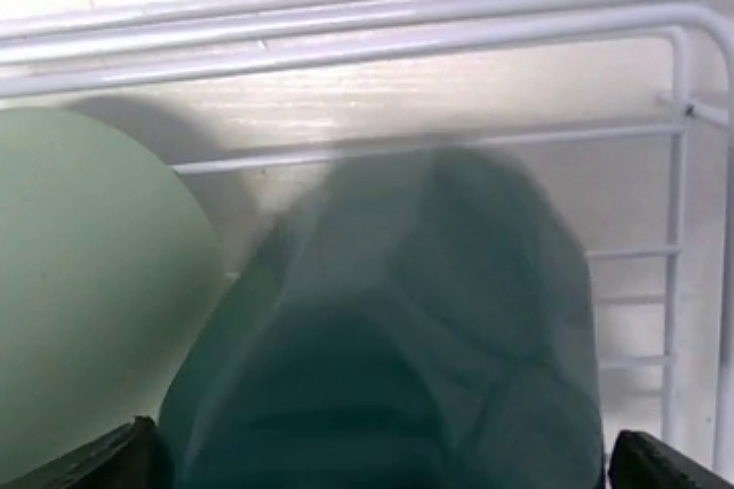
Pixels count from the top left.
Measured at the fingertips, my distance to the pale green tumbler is 7.2 centimeters.
